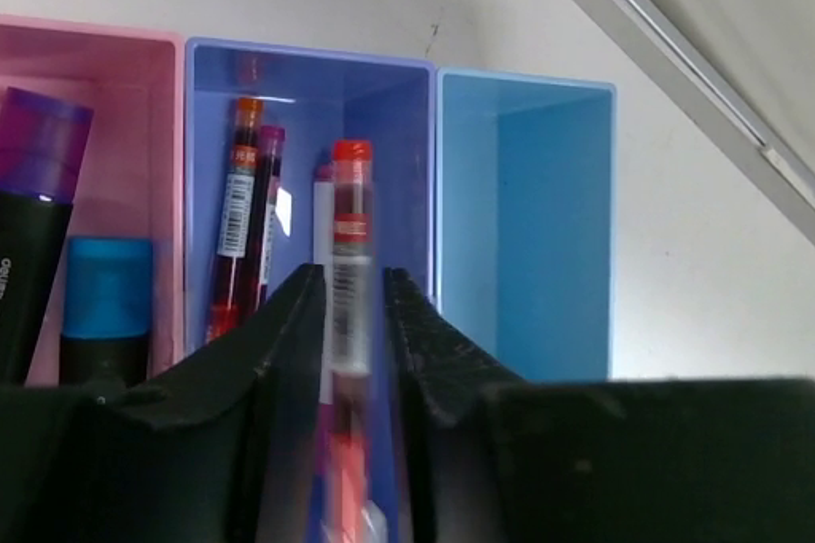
With sorted(objs, key=lambda o: -o.x), would the light blue box near (548, 231) appear after or before a detection at the image's centre column?
before

Within the frame, could more equal-width items be lined up side by side to the right of the purple-capped marker near (23, 231) than to its left?
yes

